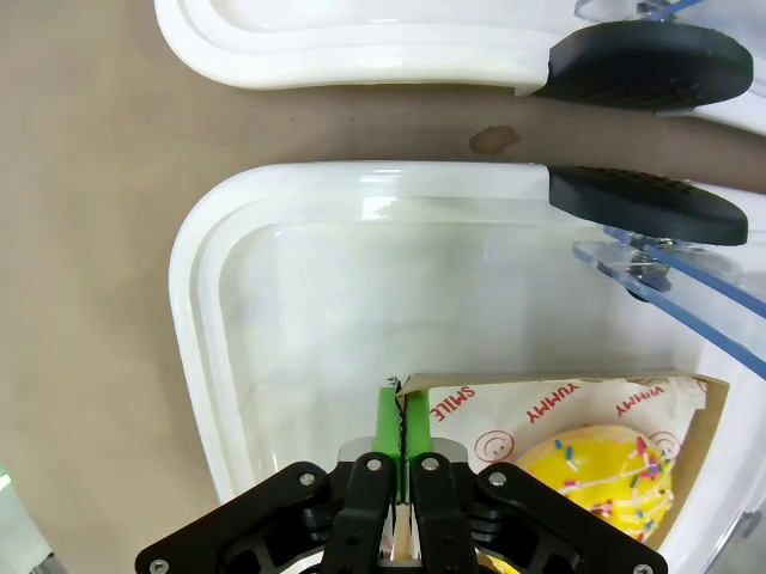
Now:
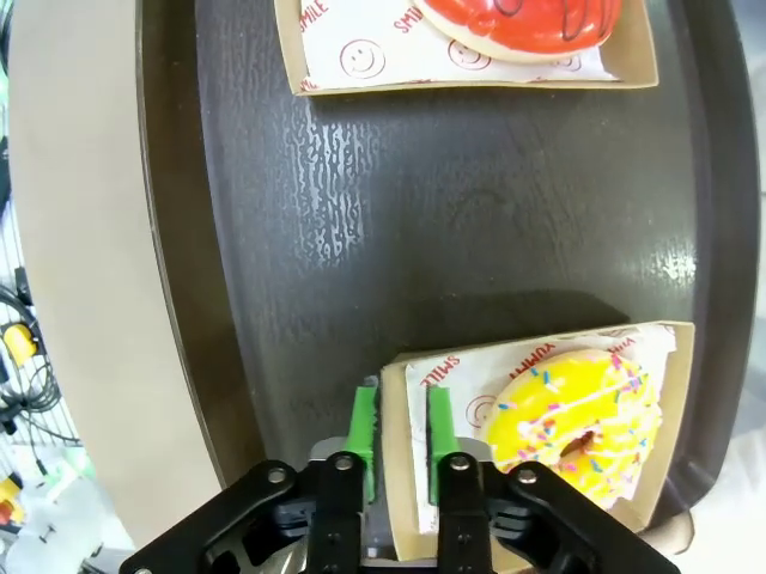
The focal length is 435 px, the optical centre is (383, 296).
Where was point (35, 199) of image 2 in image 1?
out of view
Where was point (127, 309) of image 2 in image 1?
[37, 272]
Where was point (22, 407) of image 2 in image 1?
out of view
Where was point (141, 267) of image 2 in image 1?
[61, 190]
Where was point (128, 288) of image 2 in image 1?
[39, 232]
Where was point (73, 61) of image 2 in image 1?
out of view
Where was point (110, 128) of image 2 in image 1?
out of view
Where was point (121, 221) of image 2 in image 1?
[39, 95]
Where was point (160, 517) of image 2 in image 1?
out of view
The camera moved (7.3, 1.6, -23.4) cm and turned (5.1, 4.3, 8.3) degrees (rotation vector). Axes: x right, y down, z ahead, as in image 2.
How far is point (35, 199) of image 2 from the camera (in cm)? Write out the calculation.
In image 1: out of view, so can't triangulate
Depth by eye ~ 35.5 cm
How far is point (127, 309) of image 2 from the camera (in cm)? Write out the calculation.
In image 1: (37, 272)
Lens distortion: too large to triangulate
Depth by eye ~ 39.1 cm
